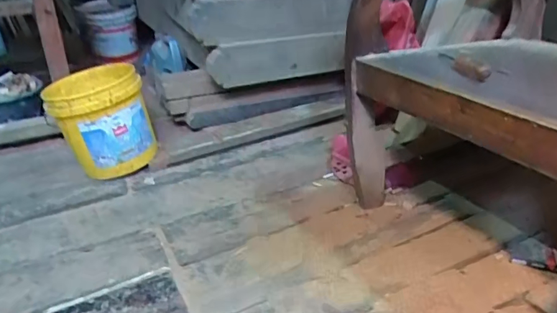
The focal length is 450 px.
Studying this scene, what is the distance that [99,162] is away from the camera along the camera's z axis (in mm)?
1293

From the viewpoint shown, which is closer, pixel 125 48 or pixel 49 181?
pixel 49 181

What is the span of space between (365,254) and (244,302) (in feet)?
0.909

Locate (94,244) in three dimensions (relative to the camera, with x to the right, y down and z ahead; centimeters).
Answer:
(-43.3, 20.7, 106.2)

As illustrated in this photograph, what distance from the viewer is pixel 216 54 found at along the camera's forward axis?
146.7 cm

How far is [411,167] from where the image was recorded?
3.757ft

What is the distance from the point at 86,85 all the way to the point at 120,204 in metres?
0.429

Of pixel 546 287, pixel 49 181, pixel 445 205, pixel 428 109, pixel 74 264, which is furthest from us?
pixel 49 181

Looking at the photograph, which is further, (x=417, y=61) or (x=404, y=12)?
(x=404, y=12)

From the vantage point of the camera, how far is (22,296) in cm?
89.5

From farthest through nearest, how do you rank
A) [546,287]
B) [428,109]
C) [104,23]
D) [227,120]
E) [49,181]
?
[104,23] → [227,120] → [49,181] → [546,287] → [428,109]

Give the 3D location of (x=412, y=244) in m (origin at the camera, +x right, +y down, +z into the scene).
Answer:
(0.295, 0.194, 0.997)

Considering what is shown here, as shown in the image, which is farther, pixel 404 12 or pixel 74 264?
pixel 404 12

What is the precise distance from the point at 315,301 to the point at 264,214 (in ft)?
1.028

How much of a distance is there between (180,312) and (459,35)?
955 mm

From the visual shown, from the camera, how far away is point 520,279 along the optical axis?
35.41 inches

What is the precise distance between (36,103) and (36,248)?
0.677 m

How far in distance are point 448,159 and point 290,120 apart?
0.539 meters

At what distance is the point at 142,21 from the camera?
240.3cm

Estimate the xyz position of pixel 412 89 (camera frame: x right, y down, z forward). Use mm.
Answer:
(244, -122, 823)

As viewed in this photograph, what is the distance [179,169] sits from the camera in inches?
50.97

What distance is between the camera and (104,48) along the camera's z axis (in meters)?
2.532

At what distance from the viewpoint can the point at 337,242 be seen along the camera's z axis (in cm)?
100.2
